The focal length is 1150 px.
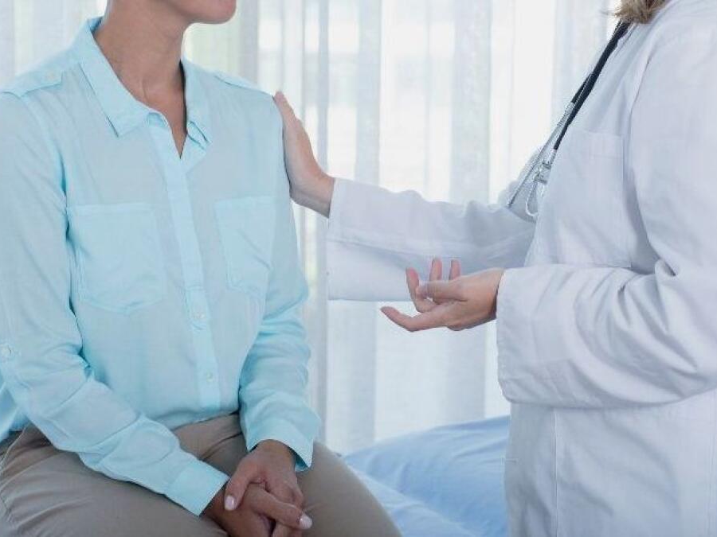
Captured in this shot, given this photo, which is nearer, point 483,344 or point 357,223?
point 357,223

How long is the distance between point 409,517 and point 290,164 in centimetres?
56

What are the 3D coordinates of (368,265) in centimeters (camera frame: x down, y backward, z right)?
(0, -164, 1)

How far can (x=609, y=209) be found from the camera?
1.24 m

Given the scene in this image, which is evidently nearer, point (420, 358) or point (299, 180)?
point (299, 180)

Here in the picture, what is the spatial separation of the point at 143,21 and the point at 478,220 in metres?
0.53

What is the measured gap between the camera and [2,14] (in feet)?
8.01

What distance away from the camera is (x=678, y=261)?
1.16 metres

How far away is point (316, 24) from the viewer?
2738 millimetres

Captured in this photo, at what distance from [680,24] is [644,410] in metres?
0.42

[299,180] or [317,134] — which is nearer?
[299,180]

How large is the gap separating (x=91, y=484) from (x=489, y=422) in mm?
1000

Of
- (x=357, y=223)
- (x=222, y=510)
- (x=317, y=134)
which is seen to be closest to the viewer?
(x=222, y=510)

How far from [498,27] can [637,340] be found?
1.89 m

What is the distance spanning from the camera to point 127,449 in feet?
4.51

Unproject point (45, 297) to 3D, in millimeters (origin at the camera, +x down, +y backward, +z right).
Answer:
(35, -1393, -377)

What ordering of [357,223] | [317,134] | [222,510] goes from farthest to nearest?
[317,134]
[357,223]
[222,510]

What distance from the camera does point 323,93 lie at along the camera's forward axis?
108 inches

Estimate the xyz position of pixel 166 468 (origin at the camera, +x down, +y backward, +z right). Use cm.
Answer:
(24, -137, -23)

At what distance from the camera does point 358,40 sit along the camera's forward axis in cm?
278

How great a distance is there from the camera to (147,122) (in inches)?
58.6

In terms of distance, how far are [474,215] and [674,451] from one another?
0.52 meters

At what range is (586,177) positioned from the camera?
4.09 feet
